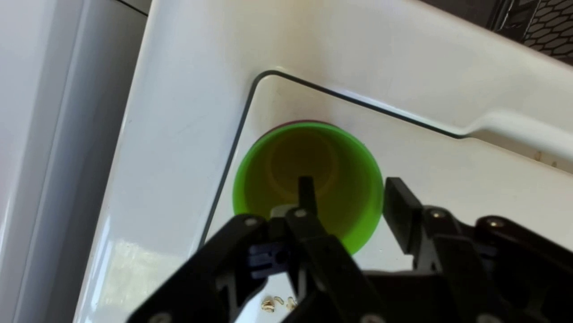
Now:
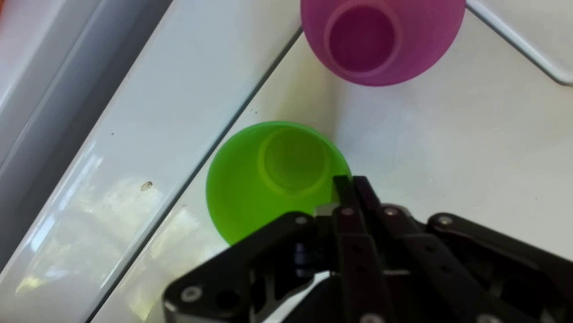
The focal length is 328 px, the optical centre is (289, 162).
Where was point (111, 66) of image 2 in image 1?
[73, 217]
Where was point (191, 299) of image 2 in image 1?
on the gripper
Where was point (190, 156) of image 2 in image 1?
hidden
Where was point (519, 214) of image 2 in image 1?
hidden
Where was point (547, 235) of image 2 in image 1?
hidden
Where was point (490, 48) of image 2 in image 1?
[391, 130]
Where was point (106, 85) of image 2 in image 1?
[74, 233]
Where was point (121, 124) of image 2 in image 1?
[101, 294]
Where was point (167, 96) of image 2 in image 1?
[132, 258]
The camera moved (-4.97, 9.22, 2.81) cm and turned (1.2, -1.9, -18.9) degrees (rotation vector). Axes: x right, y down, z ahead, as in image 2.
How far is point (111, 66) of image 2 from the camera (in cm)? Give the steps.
Same point in image 1: (73, 217)
Lens distortion: small
Without the rotation = (73, 217) rotated by (-1.2, 1.9, 18.9) degrees = (81, 153)
Shift in y = 153 - 66 = 87 px
Pixels from centre = 153 - 162 = -9 px
Depth = (focal length * move down - pixels from centre * move ahead) / shift = (328 * 9.22 - (-9) * 2.81) / 87 = (3024.16 - (-25.29)) / 87 = 3049.45 / 87 = 35.1 cm
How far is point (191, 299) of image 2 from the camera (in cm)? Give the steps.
Same point in image 1: it moves with the camera, so can't triangulate
Depth by eye ~ 8.3 cm
